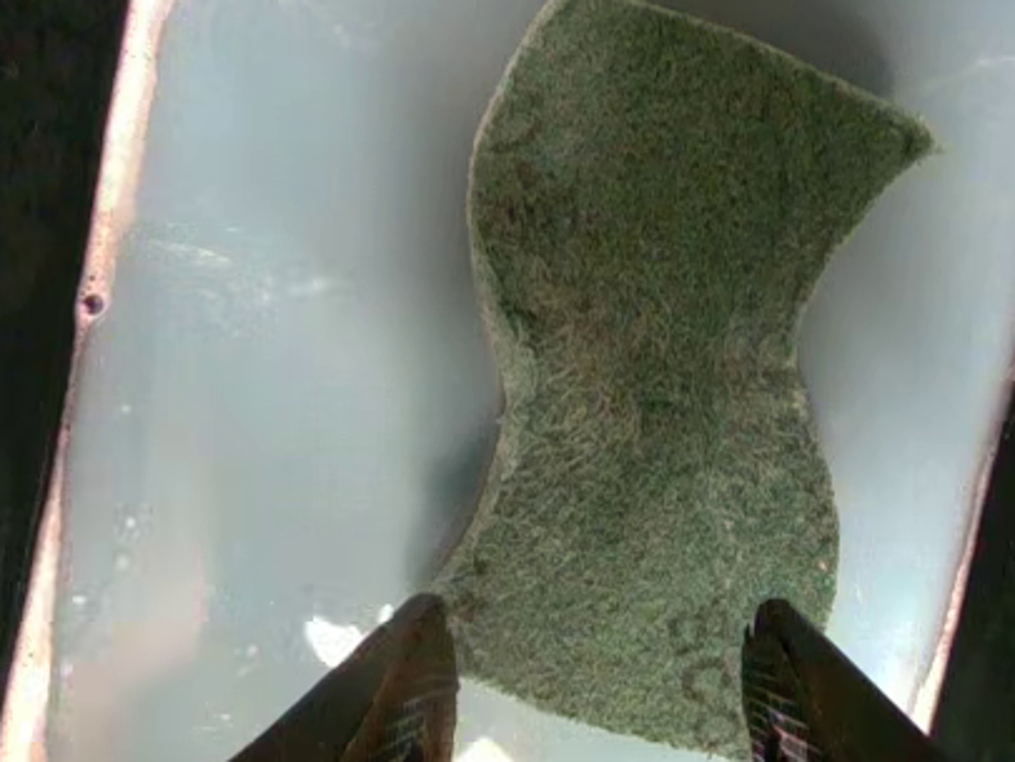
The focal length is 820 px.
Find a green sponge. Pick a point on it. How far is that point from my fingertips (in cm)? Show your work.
Where the fingertips would meet: pixel (591, 639), depth ≈ 9.5 cm
Green sponge: pixel (657, 352), depth ≈ 13.3 cm
Ahead = object depth - fingertip depth = 13.3 - 9.5 = 3.8 cm
Right of the fingertips ≈ 1.0 cm
Down from the fingertips ≈ -3.4 cm
Total distance = √(ahead² + right² + down²) = √(3.8² + 1.0² + (-3.4)²) = 5.2 cm
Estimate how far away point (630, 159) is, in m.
0.130
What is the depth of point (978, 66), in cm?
15.4
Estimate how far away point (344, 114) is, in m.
0.146
